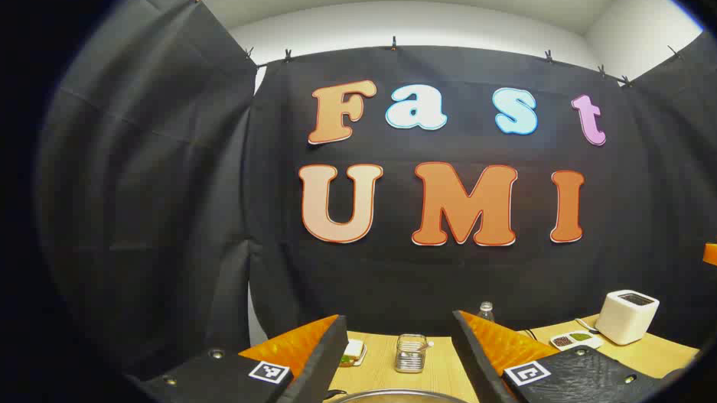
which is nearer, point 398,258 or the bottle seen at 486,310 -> bottle seen at 486,310
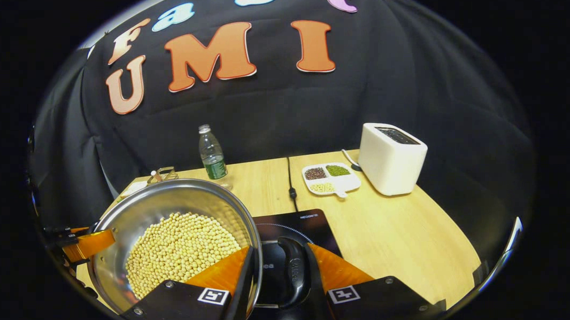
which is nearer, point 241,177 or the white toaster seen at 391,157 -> white toaster seen at 391,157
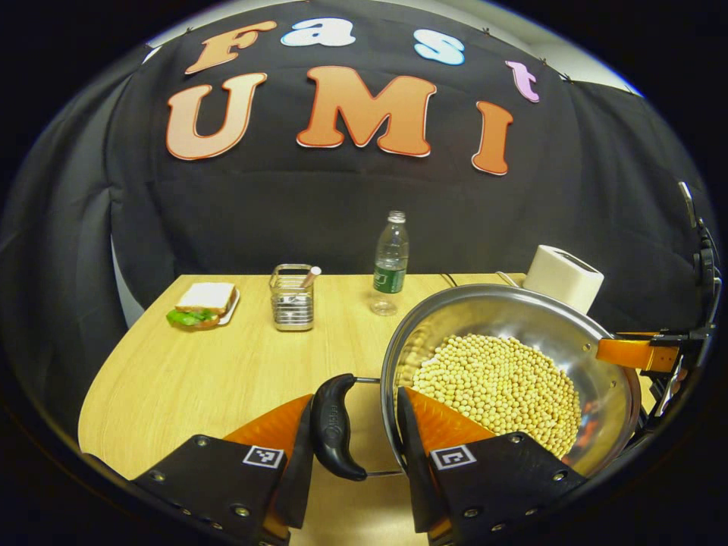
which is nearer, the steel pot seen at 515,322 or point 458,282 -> steel pot seen at 515,322
